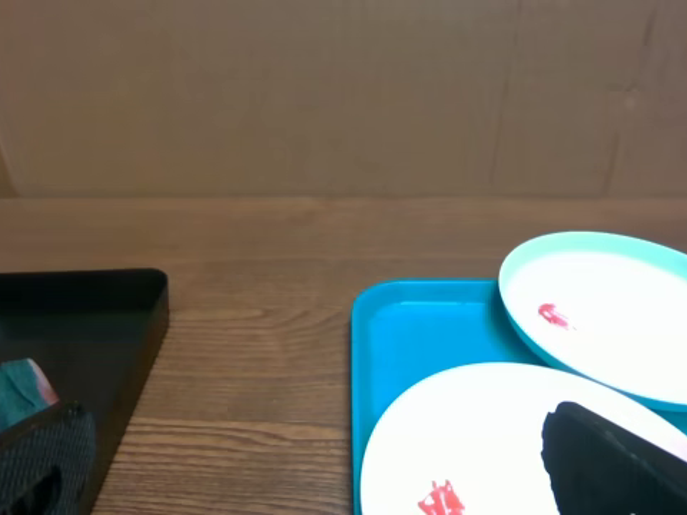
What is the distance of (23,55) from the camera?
55.1 centimetres

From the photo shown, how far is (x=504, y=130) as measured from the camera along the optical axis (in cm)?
57.8

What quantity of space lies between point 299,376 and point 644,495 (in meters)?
0.279

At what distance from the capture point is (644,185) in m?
0.606

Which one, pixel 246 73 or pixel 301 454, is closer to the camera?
pixel 301 454

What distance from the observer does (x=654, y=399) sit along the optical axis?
0.288 m

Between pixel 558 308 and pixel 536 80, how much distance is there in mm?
303

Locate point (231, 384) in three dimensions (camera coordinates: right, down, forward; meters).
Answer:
(-0.080, 0.090, 0.326)

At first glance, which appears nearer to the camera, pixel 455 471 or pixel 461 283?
pixel 455 471

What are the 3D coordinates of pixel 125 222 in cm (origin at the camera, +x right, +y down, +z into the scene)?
(-26.7, -4.3, 55.6)

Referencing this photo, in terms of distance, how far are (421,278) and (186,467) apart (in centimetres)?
26.4

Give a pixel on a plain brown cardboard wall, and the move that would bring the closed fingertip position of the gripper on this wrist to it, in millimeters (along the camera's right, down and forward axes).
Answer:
[289,86], offset (-60, -241, 465)

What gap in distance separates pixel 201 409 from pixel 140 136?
428 mm

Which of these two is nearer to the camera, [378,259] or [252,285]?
[252,285]

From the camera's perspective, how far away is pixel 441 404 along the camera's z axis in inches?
11.61

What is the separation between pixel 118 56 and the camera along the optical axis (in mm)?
549

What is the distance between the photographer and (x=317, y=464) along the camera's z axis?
0.894ft

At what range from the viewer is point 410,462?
0.268m
